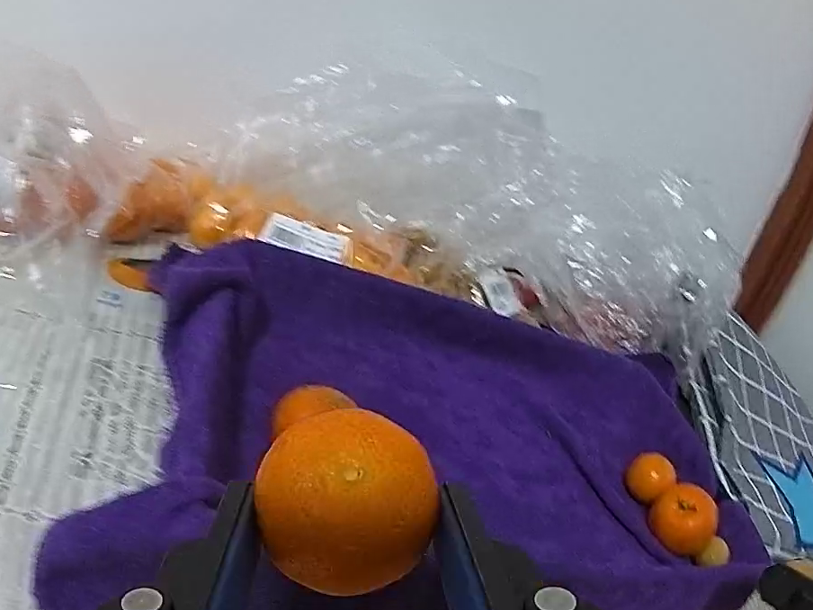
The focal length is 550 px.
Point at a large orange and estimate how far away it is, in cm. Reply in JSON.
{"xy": [347, 500], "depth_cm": 10.7}
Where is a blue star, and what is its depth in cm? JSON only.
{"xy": [802, 492], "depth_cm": 36.6}
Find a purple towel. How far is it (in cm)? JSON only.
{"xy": [537, 419], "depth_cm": 33.8}
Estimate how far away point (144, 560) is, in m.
0.148
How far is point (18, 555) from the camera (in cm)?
15.5
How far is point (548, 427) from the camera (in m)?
0.333
